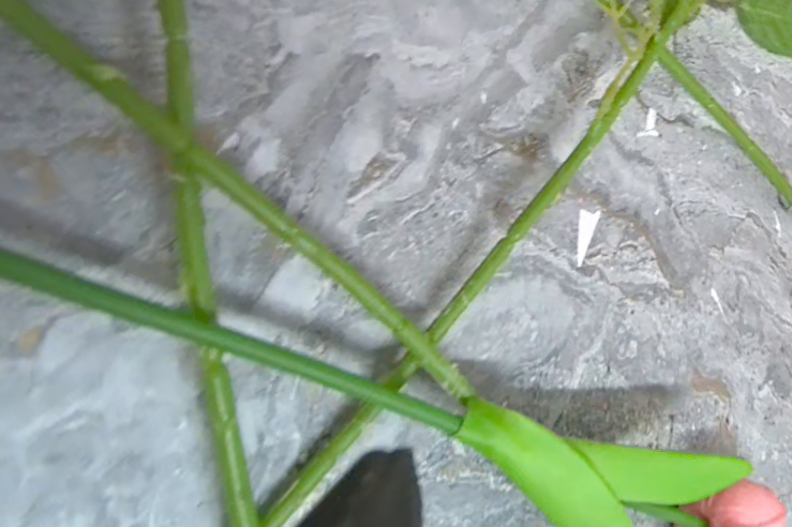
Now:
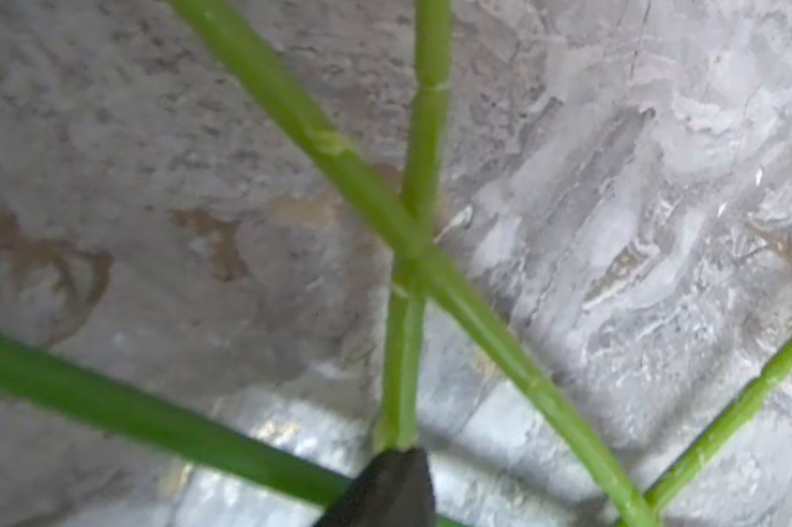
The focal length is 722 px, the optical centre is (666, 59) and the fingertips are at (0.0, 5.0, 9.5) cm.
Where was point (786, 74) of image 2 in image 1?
[490, 19]
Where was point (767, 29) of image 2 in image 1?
out of view
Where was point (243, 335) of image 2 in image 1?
[69, 234]
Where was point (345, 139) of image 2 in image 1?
[114, 73]
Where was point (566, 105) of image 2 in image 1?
[302, 56]
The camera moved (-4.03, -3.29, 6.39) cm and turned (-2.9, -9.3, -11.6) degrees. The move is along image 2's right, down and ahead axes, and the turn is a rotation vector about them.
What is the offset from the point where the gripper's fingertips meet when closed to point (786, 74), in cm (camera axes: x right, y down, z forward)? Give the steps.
In image 1: (490, 19)
Lens distortion: small
With the camera's turn undone = (490, 19) rotated by (2.9, 9.3, 11.6) degrees = (624, -38)
Parallax in x = 624 - 786 = -162 px
Pixels from centre = 624 - 666 = -42 px
Depth = (focal length × move right - pixels from centre × move ahead) / parallax = (722 × (-4.03) - (-42) × 6.39) / (-162) = (-2909.66 - (-268.38)) / (-162) = -2641.28 / (-162) = 16.3 cm
Right of the camera = (x - centre x) × depth / focal length = (786 - 666) × 16.3 / 722 = 2.7 cm
Down from the camera = (y - centre y) × depth / focal length = (74 - 59) × 16.3 / 722 = 0.3 cm
From the fingertips = (right, down, depth) - fingertips = (2.7, 0.3, 16.3) - (0.0, 5.0, 9.5) = (2.7, -4.7, 6.8) cm
Would closing now pinch that exact spot? no
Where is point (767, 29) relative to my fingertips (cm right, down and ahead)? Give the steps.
In image 1: out of view, so can't triangulate
Depth ≈ 15.8 cm
Right of the camera = (x - centre x) × depth / focal length = (767 - 666) × 15.8 / 722 = 2.2 cm
Down from the camera = (y - centre y) × depth / focal length = (29 - 59) × 15.8 / 722 = -0.7 cm
From the fingertips = (right, down, depth) - fingertips = (2.2, -0.7, 15.8) - (0.0, 5.0, 9.5) = (2.2, -5.7, 6.3) cm
Would closing now pinch that exact spot? no
